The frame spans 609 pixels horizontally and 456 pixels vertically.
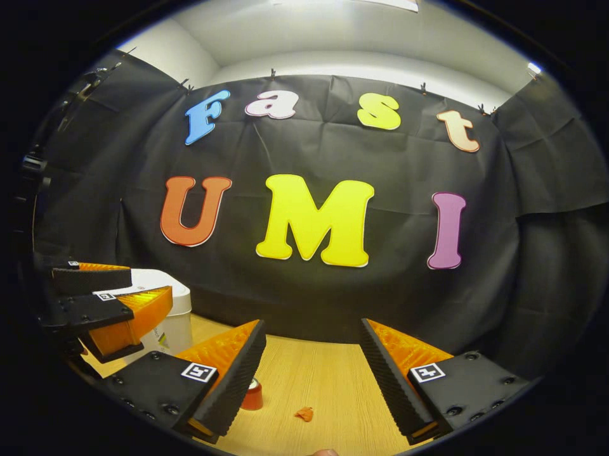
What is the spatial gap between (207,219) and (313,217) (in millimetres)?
389

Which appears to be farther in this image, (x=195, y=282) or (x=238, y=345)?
(x=195, y=282)

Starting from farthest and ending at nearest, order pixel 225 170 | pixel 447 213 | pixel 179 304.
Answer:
pixel 225 170, pixel 447 213, pixel 179 304

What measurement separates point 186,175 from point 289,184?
1.515ft

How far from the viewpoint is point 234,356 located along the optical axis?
0.085 m

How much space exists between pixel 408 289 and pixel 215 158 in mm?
914

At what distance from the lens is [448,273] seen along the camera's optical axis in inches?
22.09

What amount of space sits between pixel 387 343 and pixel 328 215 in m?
0.554

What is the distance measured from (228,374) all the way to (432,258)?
687mm

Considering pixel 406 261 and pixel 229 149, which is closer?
pixel 406 261

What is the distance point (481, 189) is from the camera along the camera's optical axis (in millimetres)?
553

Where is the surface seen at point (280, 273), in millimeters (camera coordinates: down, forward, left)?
(169, 638, 81)

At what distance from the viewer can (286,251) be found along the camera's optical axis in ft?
2.108

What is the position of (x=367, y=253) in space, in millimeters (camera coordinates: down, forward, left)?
(89, 606, -198)

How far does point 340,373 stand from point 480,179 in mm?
934

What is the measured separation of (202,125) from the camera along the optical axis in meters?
0.758

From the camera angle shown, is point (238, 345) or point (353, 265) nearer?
point (238, 345)

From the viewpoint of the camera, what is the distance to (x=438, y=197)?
583 millimetres

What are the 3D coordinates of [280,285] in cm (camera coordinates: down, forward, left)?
(21.6, 63.7, 8.2)

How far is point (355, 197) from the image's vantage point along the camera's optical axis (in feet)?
2.063

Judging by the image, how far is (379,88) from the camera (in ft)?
2.317

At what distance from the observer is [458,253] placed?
21.85 inches

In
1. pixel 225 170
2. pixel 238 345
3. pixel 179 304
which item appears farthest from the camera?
pixel 225 170
